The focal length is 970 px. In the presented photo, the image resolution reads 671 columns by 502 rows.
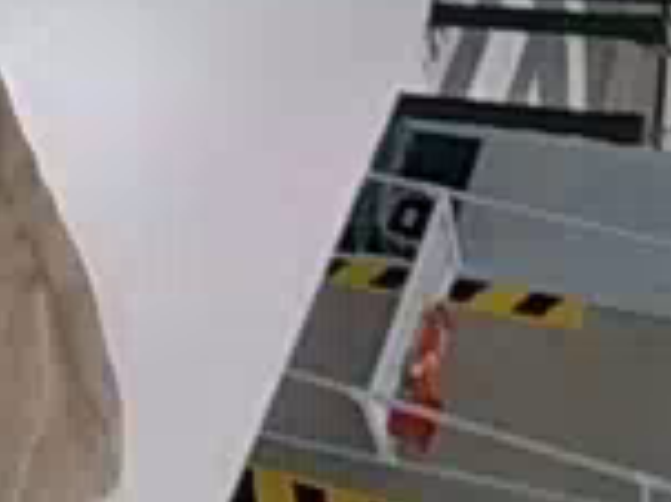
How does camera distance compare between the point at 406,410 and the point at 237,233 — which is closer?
the point at 237,233

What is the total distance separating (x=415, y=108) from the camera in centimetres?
222.6

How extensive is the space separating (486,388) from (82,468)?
1.962m

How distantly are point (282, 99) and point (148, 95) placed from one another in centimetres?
14.1

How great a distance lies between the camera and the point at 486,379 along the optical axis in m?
2.322

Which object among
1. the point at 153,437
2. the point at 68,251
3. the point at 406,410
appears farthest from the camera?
the point at 406,410

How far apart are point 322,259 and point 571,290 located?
1861mm

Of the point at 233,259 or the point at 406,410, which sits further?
the point at 406,410

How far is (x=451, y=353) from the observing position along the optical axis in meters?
2.386

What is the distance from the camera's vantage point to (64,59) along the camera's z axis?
39.3 centimetres

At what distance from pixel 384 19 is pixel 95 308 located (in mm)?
393

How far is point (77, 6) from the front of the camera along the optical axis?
39.5 cm

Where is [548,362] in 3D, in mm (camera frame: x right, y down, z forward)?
(501, 257, 2317)

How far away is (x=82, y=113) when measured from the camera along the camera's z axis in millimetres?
411

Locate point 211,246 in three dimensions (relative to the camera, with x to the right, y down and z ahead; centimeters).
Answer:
(-6.9, -0.3, 52.9)

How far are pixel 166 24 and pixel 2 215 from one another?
0.484ft

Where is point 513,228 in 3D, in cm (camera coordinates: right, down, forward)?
(45.9, -6.3, 252.4)

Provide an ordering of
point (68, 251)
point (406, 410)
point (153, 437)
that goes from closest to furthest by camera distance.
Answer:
point (68, 251) → point (153, 437) → point (406, 410)

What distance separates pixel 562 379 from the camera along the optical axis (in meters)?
2.285

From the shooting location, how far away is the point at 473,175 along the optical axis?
274.1 centimetres

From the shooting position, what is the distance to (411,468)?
216.0cm

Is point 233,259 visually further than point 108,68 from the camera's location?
Yes

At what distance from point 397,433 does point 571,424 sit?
0.421 m
